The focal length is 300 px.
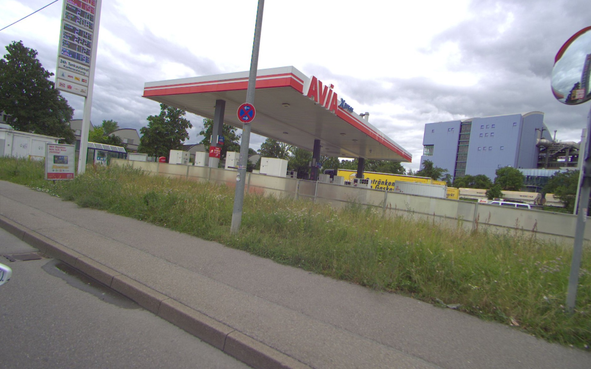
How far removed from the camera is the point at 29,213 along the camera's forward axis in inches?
272

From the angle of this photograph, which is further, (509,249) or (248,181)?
(248,181)

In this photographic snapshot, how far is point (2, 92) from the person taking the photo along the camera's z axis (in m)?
38.3

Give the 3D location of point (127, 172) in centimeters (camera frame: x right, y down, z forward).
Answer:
(-893, -100, 1605)

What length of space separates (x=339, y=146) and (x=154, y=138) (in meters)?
40.9

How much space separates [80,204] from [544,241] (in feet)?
37.7

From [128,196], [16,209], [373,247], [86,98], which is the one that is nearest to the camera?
[373,247]

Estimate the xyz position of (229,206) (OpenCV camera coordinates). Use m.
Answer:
(-1.81, 0.35, 8.16)

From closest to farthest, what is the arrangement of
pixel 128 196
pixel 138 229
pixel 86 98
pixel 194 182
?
pixel 138 229
pixel 128 196
pixel 194 182
pixel 86 98

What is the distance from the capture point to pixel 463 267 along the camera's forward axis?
14.1 feet

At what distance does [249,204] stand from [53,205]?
512cm

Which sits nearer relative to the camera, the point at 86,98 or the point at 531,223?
the point at 531,223

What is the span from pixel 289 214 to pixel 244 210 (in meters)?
1.87

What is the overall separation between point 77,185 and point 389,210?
9977 mm

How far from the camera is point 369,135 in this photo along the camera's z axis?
65.9 feet

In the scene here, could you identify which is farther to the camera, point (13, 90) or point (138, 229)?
point (13, 90)

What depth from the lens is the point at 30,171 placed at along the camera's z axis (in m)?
12.7

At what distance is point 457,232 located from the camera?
23.9ft

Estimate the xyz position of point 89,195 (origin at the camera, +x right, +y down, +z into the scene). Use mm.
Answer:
(-6135, 81, 9001)

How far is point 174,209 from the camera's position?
742cm

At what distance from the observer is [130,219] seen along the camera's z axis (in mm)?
7274

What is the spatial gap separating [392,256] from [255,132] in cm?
2222

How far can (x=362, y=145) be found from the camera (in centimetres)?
2553
